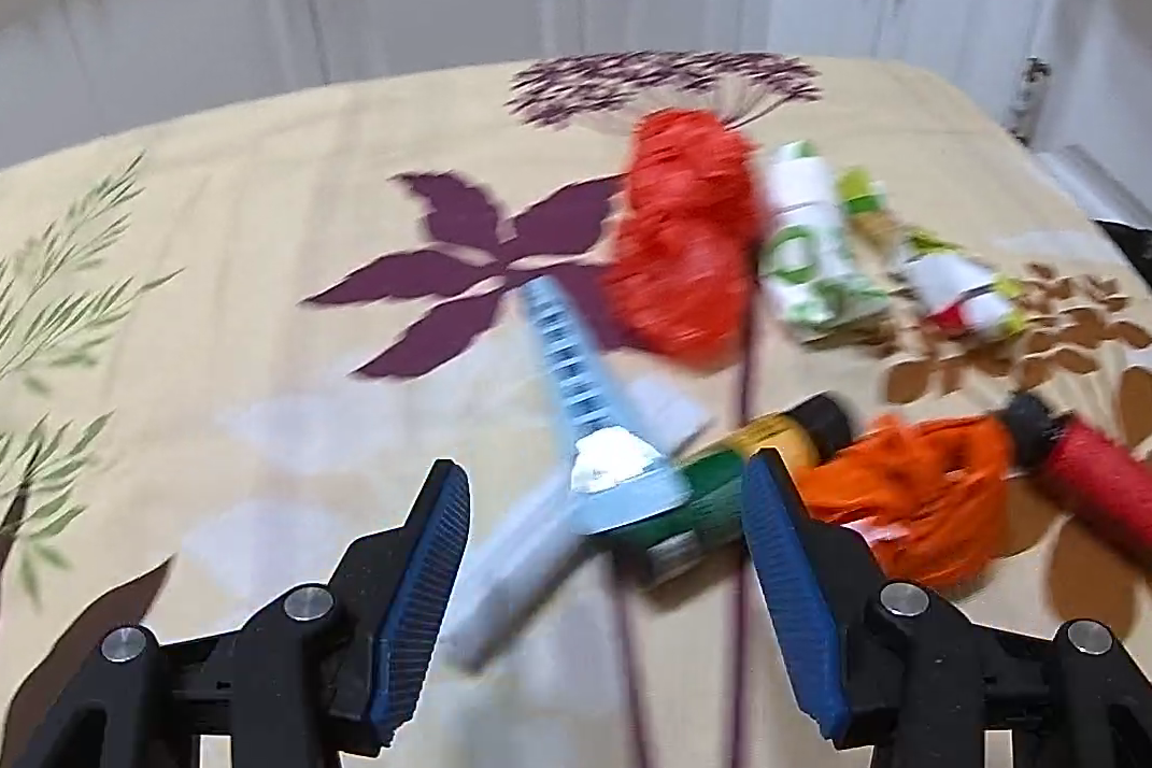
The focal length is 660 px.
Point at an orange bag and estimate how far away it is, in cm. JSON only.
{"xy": [693, 222], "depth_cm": 20.4}
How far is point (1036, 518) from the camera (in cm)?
15.4
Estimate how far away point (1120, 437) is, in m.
0.17
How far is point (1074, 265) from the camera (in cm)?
23.0
